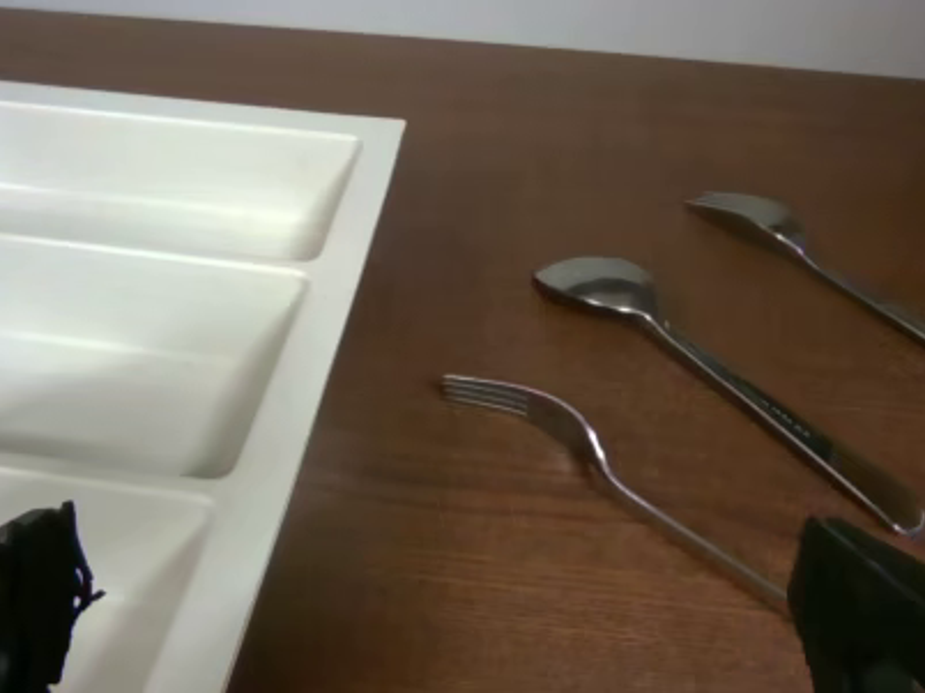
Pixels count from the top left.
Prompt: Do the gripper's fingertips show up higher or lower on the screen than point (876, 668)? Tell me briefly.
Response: The gripper's fingertips are higher in the 2D image.

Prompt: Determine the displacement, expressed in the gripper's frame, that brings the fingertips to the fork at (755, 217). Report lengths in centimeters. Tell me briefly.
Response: Move 17.2 centimetres right, 6.6 centimetres down and 30.6 centimetres forward.

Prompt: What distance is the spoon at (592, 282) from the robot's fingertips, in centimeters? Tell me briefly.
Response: It's 27.5 centimetres.

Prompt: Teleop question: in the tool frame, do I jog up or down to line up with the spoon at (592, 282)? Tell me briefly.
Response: Go down.

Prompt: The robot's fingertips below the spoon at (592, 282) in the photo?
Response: Yes.

